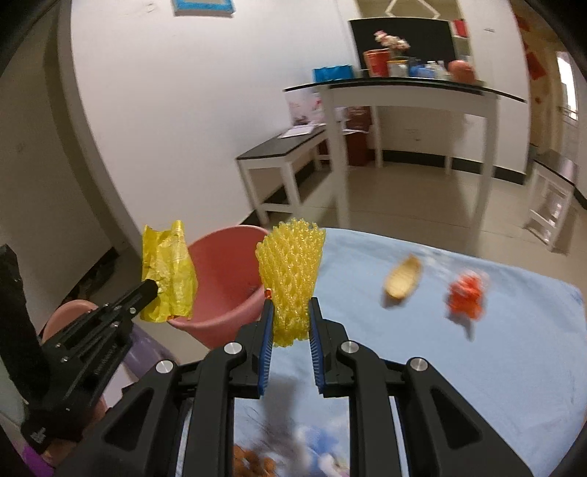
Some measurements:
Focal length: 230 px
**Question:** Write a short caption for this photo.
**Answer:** A black gripper works above a pale blue table scattered with small items.

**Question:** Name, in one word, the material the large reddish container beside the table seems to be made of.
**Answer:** Plastic

**Question:** From the camera, how far is the bucket seen at <223, 287>, in meters? Number only.
**Answer:** 0.47

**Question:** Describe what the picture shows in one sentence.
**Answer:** Black gripper fingers reach over a light blue table with a yellow item between them, a reddish container nearby, and a high counter holding various objects in the background.

**Question:** Please estimate how far the crumpled orange wrapper seen at <466, 293> lies from the point seen at <401, 281>. Use meters. Number only.
**Answer:** 0.09

